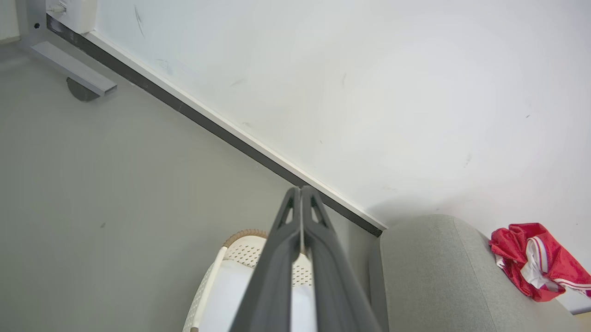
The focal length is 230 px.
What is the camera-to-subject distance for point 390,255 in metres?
0.66

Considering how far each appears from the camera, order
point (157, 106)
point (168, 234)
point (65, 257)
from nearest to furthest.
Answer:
point (65, 257)
point (168, 234)
point (157, 106)

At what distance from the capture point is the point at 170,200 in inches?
19.99

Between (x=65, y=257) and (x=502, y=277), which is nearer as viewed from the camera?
(x=65, y=257)

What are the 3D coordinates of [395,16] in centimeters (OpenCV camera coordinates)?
(20.1, -32.5, 44.4)

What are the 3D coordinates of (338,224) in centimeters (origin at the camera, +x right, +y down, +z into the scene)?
(15.6, 17.5, 81.6)

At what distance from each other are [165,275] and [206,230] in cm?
12.3

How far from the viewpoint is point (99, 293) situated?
35.1 cm

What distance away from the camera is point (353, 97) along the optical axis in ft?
1.86

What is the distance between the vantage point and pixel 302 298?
0.52 meters

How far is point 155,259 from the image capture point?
0.43 meters

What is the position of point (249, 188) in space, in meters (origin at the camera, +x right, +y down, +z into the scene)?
(-0.136, 0.035, 0.665)

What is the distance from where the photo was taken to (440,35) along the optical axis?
0.45m

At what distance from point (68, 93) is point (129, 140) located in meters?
0.17

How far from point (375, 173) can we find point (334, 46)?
394 millimetres

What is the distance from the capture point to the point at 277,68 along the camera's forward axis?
0.55 metres

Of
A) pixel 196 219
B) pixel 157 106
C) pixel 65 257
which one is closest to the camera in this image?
pixel 65 257

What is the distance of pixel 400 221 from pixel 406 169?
0.833 feet

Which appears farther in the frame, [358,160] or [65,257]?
[358,160]

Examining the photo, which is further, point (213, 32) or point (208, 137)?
point (208, 137)

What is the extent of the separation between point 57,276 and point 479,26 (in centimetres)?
87.8

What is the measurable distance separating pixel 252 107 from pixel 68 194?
44.0cm

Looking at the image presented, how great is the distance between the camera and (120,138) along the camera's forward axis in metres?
0.52
